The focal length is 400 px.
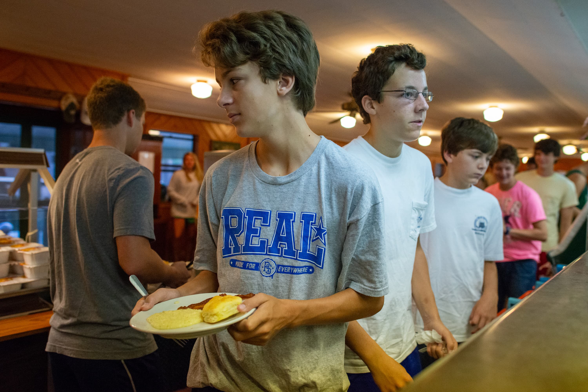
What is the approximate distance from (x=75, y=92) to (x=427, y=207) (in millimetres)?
5882

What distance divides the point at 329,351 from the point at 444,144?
1.65 meters

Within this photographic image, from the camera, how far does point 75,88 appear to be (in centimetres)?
598

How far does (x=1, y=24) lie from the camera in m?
4.50

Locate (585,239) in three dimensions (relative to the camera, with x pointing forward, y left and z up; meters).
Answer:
(3.46, -2.50, -0.37)

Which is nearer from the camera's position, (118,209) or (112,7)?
(118,209)

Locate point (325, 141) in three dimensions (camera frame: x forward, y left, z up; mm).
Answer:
(1140, -90, 153)

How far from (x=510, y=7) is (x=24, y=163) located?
4.07 metres

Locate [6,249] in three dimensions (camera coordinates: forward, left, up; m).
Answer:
(2.26, 1.61, -0.30)

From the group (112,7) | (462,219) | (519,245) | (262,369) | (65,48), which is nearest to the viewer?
(262,369)

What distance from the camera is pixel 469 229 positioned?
2154 mm

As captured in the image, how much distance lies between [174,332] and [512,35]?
4871 millimetres

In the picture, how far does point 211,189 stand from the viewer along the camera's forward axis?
4.00ft

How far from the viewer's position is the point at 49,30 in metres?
4.66

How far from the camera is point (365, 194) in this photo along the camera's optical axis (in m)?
1.04

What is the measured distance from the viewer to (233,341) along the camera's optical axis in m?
1.12

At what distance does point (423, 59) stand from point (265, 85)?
0.81 metres

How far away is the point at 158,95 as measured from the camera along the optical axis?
744cm

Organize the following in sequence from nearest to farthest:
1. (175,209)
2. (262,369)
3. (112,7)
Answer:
1. (262,369)
2. (112,7)
3. (175,209)

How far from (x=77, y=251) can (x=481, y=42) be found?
4.75m

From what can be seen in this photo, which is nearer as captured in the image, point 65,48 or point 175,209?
point 65,48

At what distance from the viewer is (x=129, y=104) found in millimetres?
2002
